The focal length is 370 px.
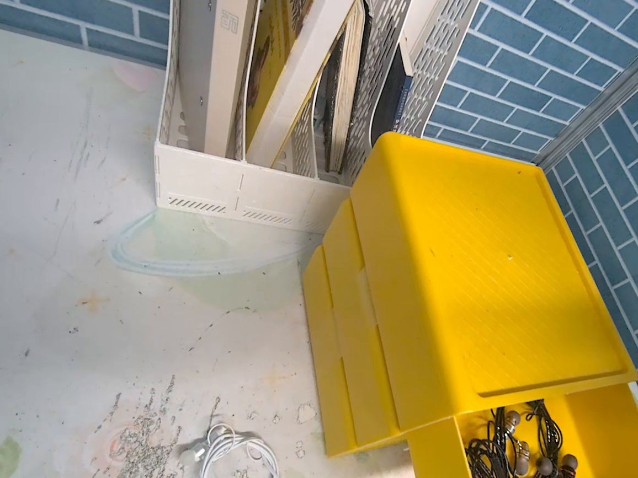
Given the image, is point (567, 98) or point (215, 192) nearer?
point (215, 192)

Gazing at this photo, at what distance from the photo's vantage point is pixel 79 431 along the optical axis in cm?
32.3

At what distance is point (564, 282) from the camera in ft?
0.91

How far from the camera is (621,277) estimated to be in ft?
2.20

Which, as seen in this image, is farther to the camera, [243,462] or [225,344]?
[225,344]

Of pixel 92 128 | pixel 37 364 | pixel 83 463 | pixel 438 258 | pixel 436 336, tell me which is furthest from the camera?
pixel 92 128

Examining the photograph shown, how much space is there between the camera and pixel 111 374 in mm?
353

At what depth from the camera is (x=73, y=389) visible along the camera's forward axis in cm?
33.8

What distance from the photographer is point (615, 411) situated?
0.26 metres

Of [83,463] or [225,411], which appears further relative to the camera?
[225,411]

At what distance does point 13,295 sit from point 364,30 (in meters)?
0.41

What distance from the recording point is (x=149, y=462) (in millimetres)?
324

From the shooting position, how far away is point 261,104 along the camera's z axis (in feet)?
1.52

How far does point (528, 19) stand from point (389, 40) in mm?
283

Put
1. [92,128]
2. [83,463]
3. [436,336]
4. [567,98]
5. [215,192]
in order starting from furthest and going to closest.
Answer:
1. [567,98]
2. [92,128]
3. [215,192]
4. [83,463]
5. [436,336]

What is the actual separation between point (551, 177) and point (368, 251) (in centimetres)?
75.8

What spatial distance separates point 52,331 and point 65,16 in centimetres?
38.3

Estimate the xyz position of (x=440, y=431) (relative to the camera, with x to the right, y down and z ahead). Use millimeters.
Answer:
(73, 109, 204)

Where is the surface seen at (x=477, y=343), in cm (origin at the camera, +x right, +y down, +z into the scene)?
(10.0, 6.2, 21.6)

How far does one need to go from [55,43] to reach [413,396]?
57.4cm

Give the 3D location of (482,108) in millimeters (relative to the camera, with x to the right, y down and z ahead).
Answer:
(326, -237, 727)

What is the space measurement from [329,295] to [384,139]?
0.16 meters

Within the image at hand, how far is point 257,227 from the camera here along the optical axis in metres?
0.49
